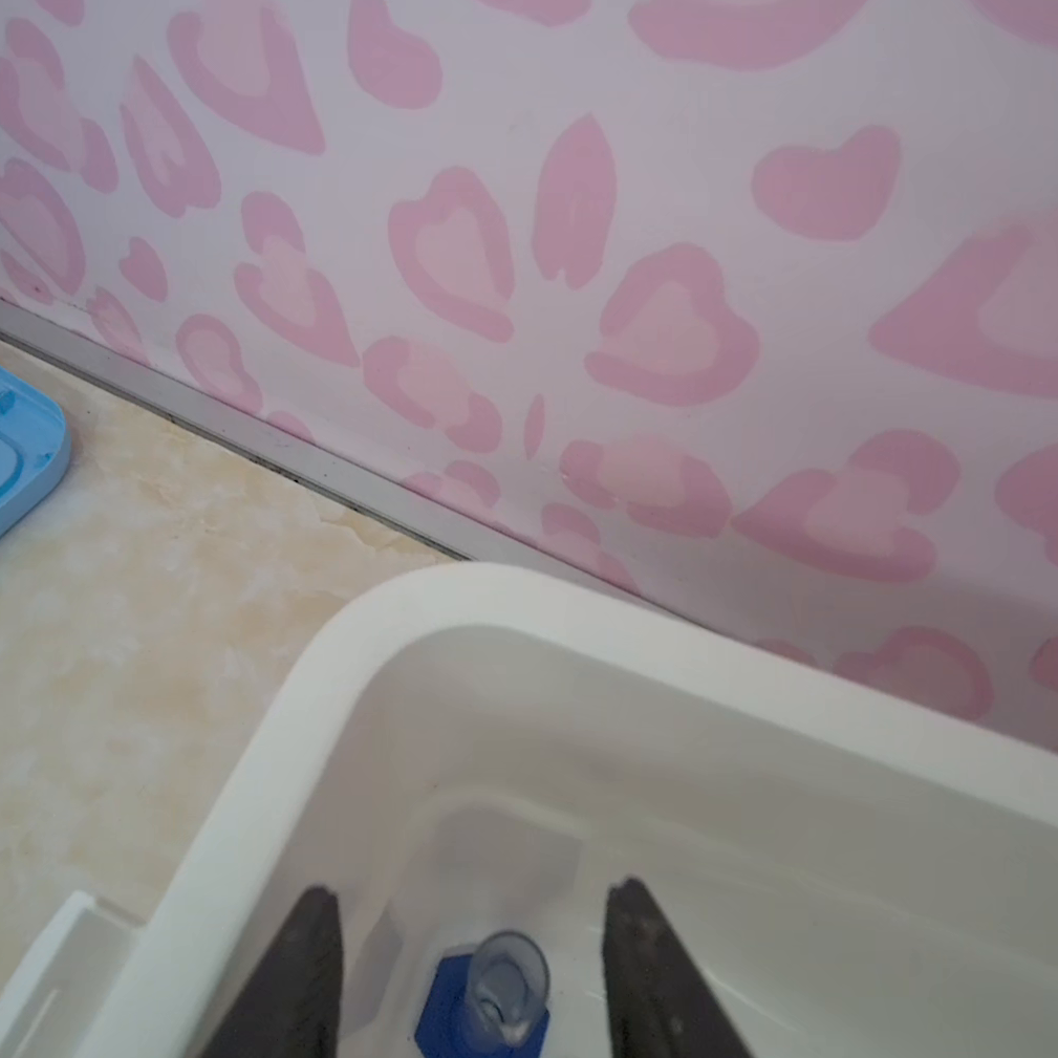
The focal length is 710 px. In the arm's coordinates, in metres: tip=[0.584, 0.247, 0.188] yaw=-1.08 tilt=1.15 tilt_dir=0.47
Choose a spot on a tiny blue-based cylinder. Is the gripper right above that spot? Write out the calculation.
Tiny blue-based cylinder: at (491, 1021)
Going straight down, the gripper lands at: (441, 1039)
Gap right in the picture ≈ 0.016 m
Gap up in the picture ≈ 0.004 m
Picture right, in the arm's axes = (cos(yaw), sin(yaw)) = (cos(-1.08), sin(-1.08)) = (0.471, -0.882)
Picture up, in the arm's axes = (-sin(yaw), cos(yaw)) = (0.882, 0.471)
Move = gap right · picture right + gap up · picture up = 0.016 · (0.471, -0.882) + 0.004 · (0.882, 0.471) = (0.011, -0.012) m
New position = tip + move = (0.584, 0.247) + (0.011, -0.012) = (0.595, 0.235) m
Length of the move = √(0.011² + (-0.012)²) = 0.016 m
Lined up (within 0.02 m)? 0.016 < 0.02, so yes
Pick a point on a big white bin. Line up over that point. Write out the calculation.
Big white bin: at (294, 716)
Going straight down, the gripper lands at: (441, 1039)
Gap right in the picture ≈ -0.027 m
Gap up in the picture ≈ 0.029 m
Picture right, in the arm's axes = (cos(yaw), sin(yaw)) = (cos(-1.08), sin(-1.08)) = (0.471, -0.882)
Picture up, in the arm's axes = (-sin(yaw), cos(yaw)) = (0.882, 0.471)
Move = gap right · picture right + gap up · picture up = -0.027 · (0.471, -0.882) + 0.029 · (0.882, 0.471) = (0.013, 0.037) m
New position = tip + move = (0.584, 0.247) + (0.013, 0.037) = (0.597, 0.284) m
Length of the move = √(0.013² + 0.037²) = 0.039 m
Lined up already (within 0.02 m)? 0.039 ≥ 0.02, so no
